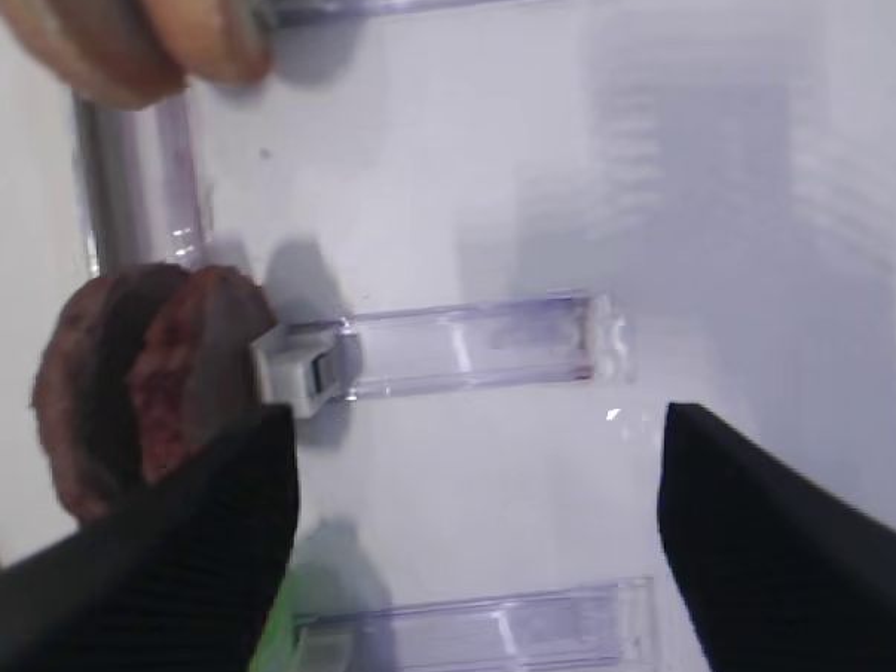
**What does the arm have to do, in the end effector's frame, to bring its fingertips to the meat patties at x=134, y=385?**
9.6cm to the left; 2.8cm down; 7.7cm forward.

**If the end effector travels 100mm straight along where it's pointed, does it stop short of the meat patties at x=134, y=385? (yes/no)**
No.

